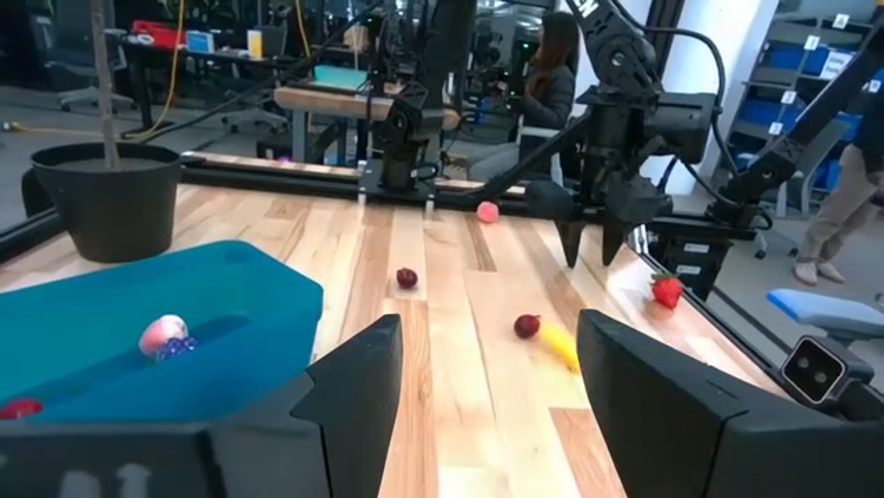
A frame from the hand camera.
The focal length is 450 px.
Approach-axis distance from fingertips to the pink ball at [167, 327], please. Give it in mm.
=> 189 millimetres
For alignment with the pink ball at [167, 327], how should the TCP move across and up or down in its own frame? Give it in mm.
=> left 215 millimetres, then down 106 millimetres
